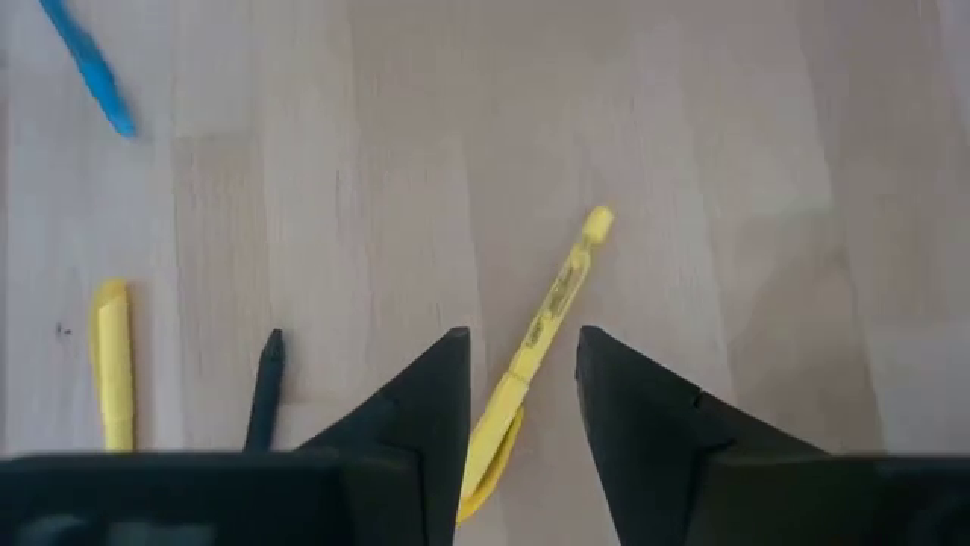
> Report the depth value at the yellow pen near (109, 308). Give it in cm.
22.1 centimeters
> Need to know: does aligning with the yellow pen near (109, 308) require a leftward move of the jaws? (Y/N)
Y
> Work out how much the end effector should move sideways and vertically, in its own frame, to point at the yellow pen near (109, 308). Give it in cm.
left 18.0 centimeters; down 3.7 centimeters
